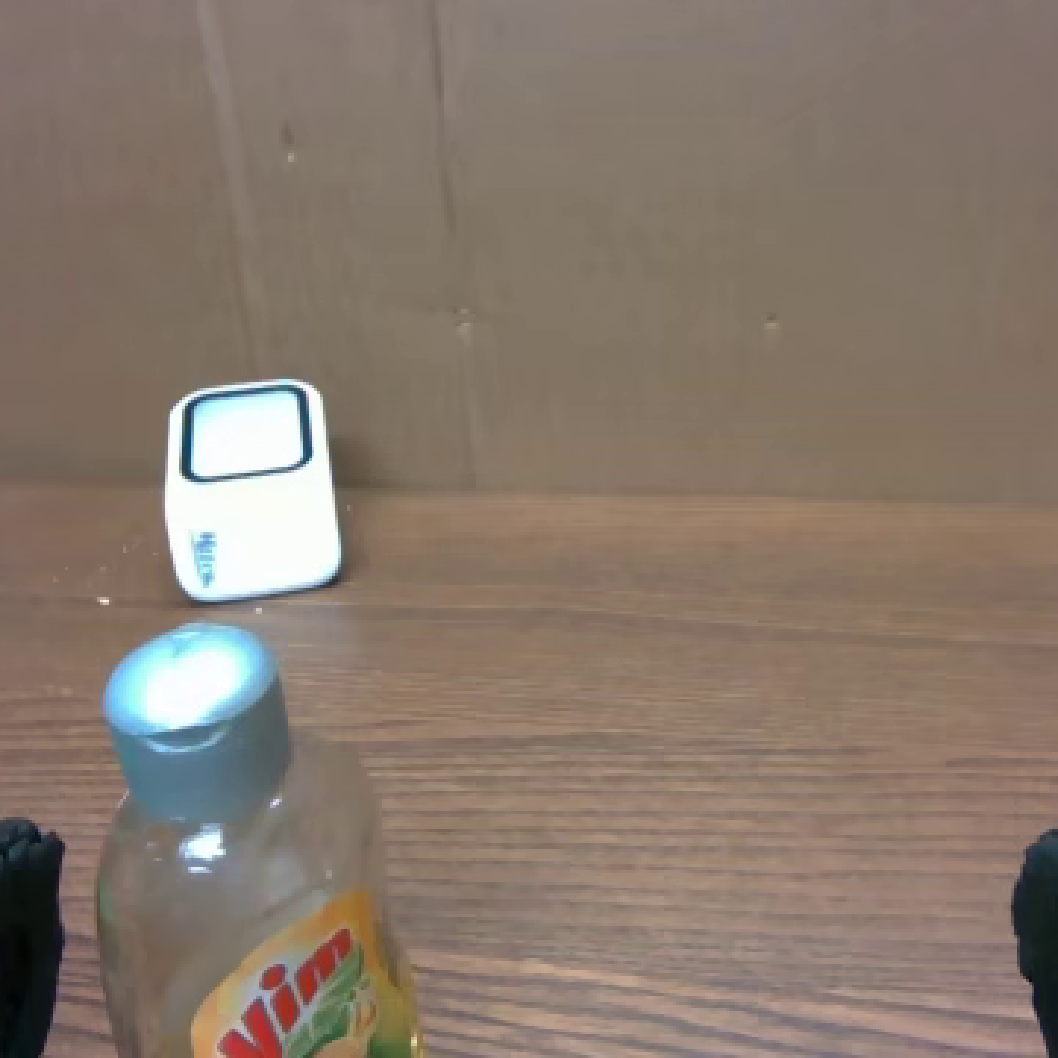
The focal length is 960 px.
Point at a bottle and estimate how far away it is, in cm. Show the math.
Pixel: (254, 965)
Edges: (107, 840), (377, 840)
Apparent size = 377 - 107 = 270 px
Real size ≈ 5.2 cm
Depth = focal length * real size / apparent size = 960 * 5.2 / 270 = 18.5 cm
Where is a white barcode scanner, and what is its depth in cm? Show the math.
Pixel: (254, 527)
Edges: (166, 501), (329, 480)
Apparent size = sqrt((329 - 166)^2 + (501 - 480)^2) = 164 px
Real size ≈ 8.6 cm
Depth = focal length * real size / apparent size = 960 * 8.6 / 164 = 50.3 cm
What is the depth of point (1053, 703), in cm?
41.2
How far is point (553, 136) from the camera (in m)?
0.55
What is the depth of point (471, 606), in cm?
51.2
